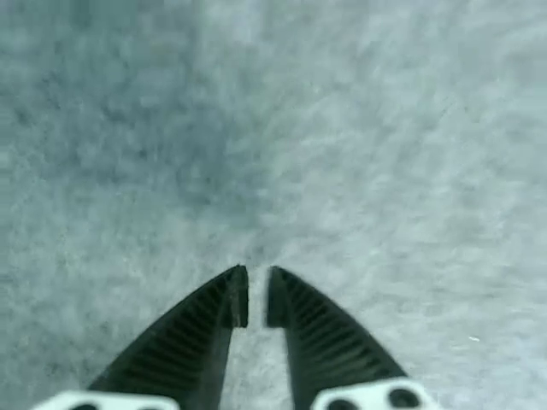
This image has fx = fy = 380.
closest to cam between pixel (368, 395) and pixel (67, 211)? Reply in plain English. Comparing pixel (368, 395) and pixel (67, 211), the smaller distance from the camera belongs to pixel (368, 395).
closest to cam between pixel (272, 343) and pixel (197, 357)? Reply in plain English. Comparing pixel (272, 343) and pixel (197, 357), the smaller distance from the camera belongs to pixel (197, 357).
How far would I have to move to get from pixel (197, 357) to pixel (368, 395) in a straight line? Give it in millimeters. Reply in plain English. Measured in 3D, the distance from pixel (197, 357) to pixel (368, 395) is 38 millimeters.
Camera-to-pixel (32, 266) range? Give it in millimeters. Reply in plain English. Along the camera's viewing axis, pixel (32, 266) is 150 millimeters out.
